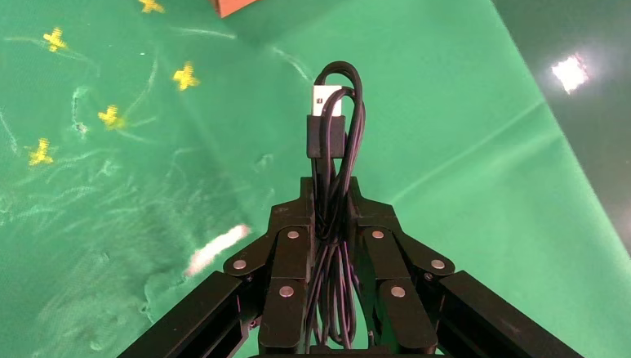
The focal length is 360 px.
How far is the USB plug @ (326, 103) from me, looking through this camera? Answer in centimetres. 14.3 centimetres
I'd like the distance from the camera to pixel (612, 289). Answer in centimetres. 29.2 centimetres
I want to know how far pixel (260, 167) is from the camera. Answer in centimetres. 24.4 centimetres
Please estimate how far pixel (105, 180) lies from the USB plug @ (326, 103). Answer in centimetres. 16.2 centimetres
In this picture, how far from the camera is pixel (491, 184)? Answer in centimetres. 27.7 centimetres
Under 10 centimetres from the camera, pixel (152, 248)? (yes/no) no
